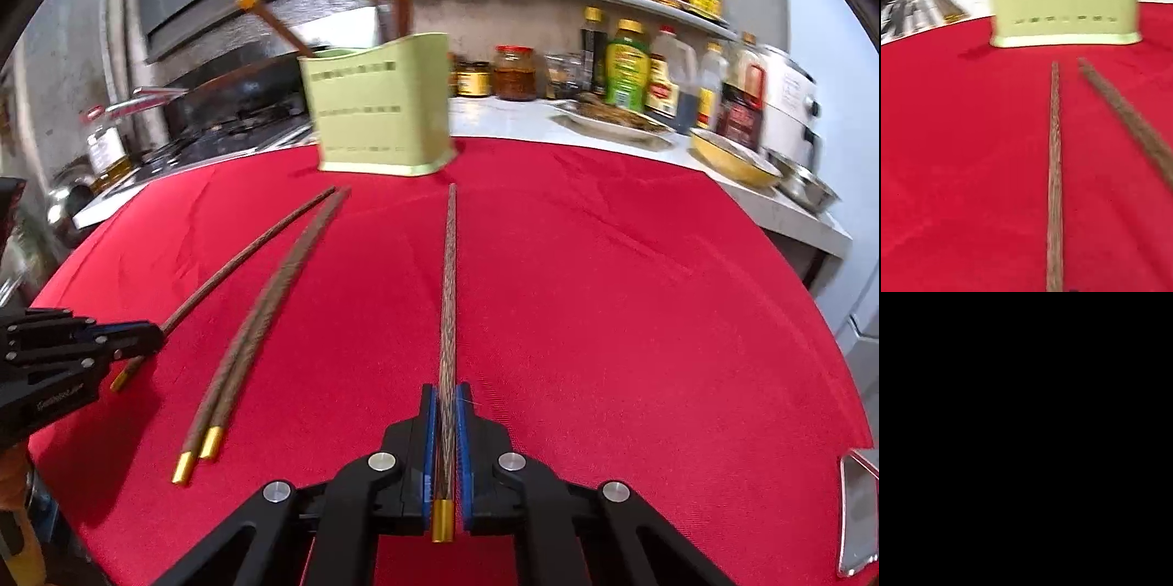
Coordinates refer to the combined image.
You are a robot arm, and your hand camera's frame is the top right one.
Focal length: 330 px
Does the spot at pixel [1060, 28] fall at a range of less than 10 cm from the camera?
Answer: No
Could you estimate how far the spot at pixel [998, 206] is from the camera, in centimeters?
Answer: 16.5 cm
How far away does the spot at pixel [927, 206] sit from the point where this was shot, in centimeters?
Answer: 17.1 cm
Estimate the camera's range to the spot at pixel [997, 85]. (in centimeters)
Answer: 25.6 cm
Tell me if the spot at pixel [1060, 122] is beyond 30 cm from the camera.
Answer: No
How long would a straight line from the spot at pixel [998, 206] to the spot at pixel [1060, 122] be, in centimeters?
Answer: 7.4 cm
